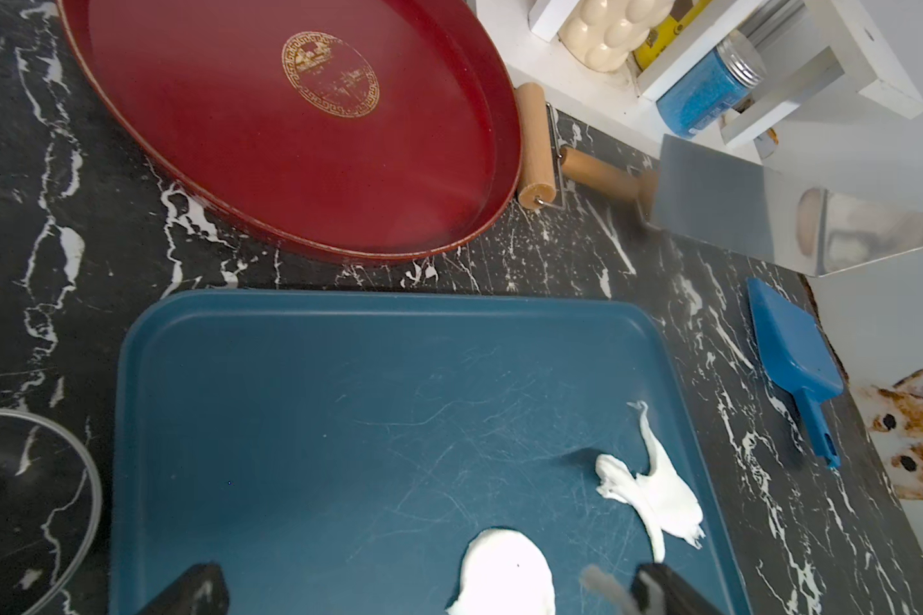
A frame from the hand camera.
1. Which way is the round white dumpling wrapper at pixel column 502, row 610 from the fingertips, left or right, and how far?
Right 1.5 inches.
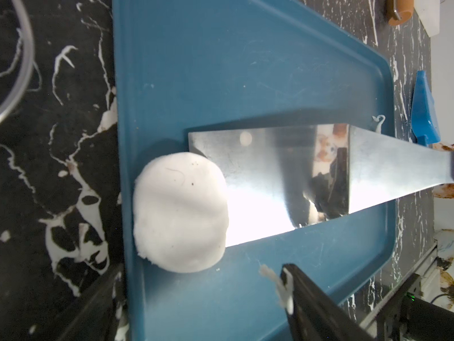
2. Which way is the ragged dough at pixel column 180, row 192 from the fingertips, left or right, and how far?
Left 0.5 inches.
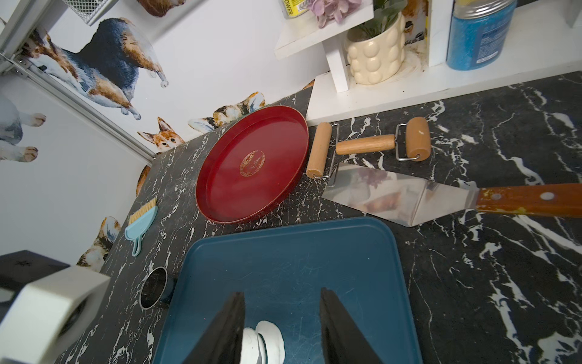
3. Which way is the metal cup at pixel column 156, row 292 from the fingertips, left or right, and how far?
Left 9.7 inches.
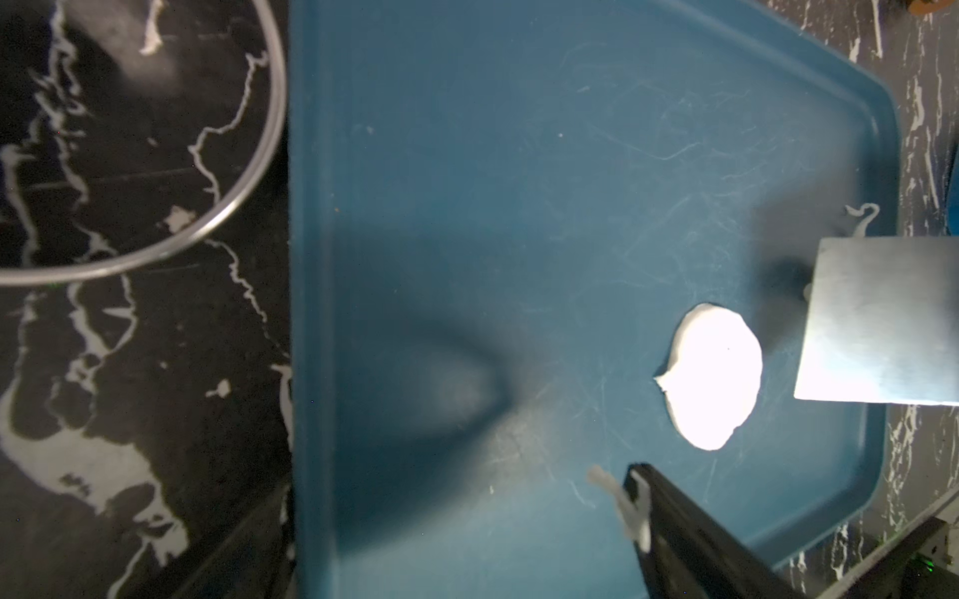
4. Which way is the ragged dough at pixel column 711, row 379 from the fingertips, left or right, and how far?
Right 4.5 inches.
